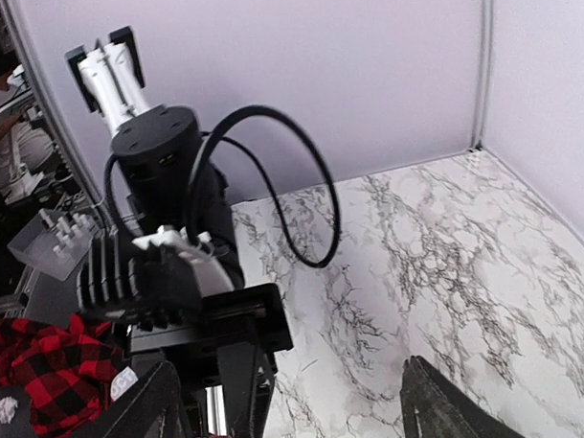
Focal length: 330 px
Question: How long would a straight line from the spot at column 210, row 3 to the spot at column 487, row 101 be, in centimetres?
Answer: 72

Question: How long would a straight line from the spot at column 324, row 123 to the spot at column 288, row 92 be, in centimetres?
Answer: 11

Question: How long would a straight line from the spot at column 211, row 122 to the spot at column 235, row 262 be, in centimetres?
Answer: 54

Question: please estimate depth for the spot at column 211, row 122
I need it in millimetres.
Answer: 676

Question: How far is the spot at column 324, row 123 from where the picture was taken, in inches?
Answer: 29

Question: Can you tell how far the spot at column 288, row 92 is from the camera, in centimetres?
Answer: 67

